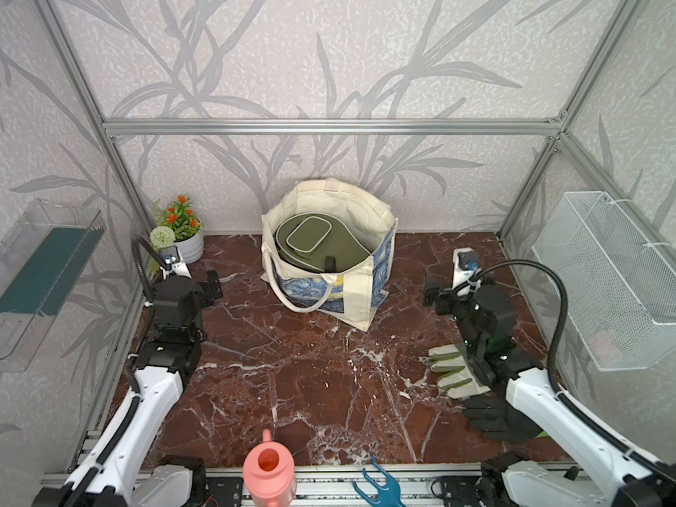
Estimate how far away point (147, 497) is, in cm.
52.7
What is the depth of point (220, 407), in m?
0.875
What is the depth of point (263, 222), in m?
0.893
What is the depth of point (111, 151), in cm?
99.2
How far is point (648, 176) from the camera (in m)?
0.750
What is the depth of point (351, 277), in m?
0.884
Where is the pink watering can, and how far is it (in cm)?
(270, 481), 66.9 cm
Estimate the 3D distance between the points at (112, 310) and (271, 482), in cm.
67.8
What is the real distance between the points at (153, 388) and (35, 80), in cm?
69.2
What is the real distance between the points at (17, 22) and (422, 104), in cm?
88.5
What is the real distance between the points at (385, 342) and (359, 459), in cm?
29.7
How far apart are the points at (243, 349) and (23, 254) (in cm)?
51.9
